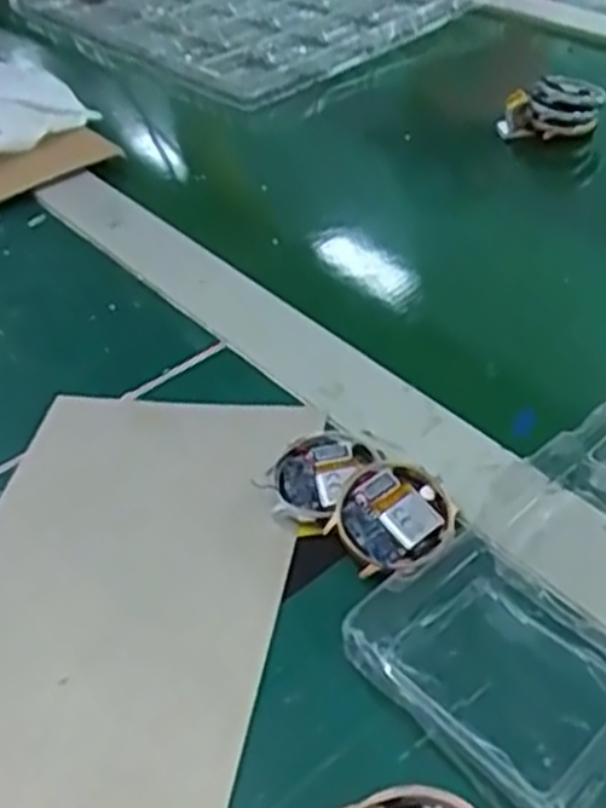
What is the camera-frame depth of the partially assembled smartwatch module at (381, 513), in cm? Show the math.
Opposite edges: (347, 551), (437, 479)
True size across the line of sight ≈ 4.3 cm
Size in the image = √((437 − 347)² + (551 − 479)²) = 115 px
Focal length ≈ 900 px
Distance = focal length × true size ÷ size in the image = 900 × 4.3 ÷ 115 = 33.7 cm
